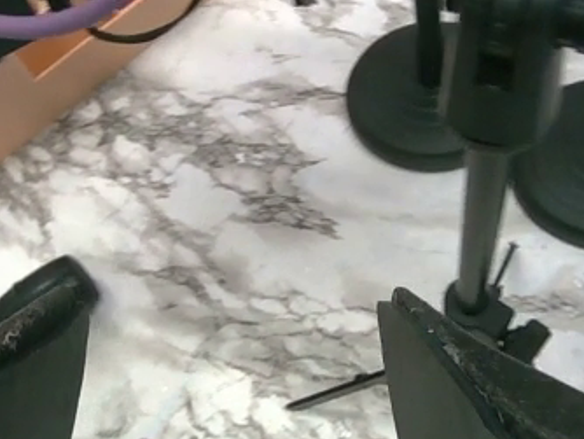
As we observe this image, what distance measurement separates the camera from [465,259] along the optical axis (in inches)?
7.81

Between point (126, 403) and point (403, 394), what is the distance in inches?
12.56

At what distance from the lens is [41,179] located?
0.498 metres

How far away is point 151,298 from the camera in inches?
17.29

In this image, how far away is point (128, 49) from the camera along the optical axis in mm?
522

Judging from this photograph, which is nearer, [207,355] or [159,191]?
[207,355]

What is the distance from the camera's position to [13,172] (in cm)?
50.5

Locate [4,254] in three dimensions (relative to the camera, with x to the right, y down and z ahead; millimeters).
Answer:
(-204, 25, 475)

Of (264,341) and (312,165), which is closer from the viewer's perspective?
(264,341)

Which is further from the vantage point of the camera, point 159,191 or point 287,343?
point 159,191

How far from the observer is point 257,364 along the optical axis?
40.7 centimetres

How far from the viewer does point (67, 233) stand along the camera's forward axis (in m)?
0.472

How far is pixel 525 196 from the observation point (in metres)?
0.410

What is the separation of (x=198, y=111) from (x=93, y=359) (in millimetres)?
190

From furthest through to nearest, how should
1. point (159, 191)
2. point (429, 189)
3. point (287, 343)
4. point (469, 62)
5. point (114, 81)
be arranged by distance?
point (114, 81) → point (159, 191) → point (429, 189) → point (287, 343) → point (469, 62)

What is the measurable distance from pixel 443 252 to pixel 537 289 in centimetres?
5.7

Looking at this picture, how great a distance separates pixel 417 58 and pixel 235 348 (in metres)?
0.211

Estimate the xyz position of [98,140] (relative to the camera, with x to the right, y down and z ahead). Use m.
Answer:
(-0.144, -0.059, 0.503)

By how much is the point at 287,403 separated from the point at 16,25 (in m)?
0.253

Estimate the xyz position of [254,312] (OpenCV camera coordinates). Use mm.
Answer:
(-23, 57, 422)

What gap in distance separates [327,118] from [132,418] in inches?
9.23

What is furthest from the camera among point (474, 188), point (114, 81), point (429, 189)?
point (114, 81)

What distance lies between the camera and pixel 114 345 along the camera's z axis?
1.409ft
